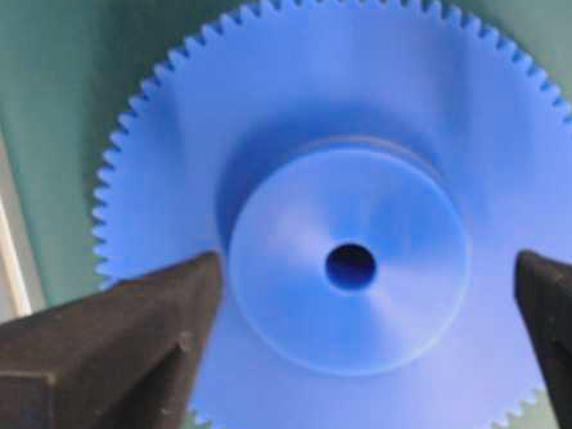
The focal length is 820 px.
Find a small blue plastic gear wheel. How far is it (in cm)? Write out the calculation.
Position in the image: (346, 227)
Edge pixels: (221, 17), (491, 426)
Size in the image = √((491 - 221)² + (426 - 17)²) = 490 px
Real size ≈ 12.5 cm
Depth = focal length · real size / size in the image = 820 · 12.5 / 490 = 20.9 cm
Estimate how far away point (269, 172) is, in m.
0.195
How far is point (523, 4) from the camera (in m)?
0.203
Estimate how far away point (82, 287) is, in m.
0.223
